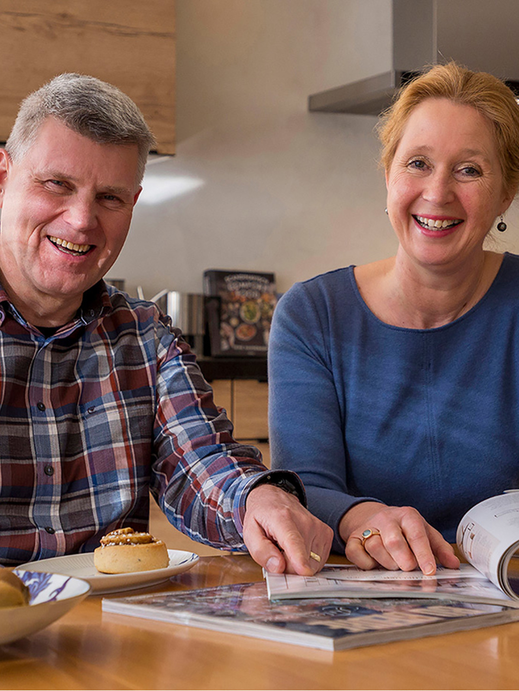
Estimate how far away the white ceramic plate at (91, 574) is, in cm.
96.8
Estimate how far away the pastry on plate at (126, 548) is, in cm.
96.4
